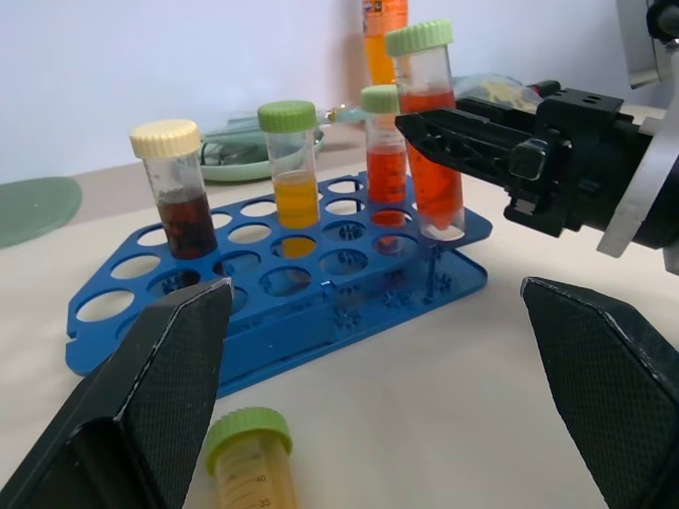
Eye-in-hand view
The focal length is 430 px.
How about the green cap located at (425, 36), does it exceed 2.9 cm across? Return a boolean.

false

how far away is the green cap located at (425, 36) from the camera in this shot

Around 19.6 cm.

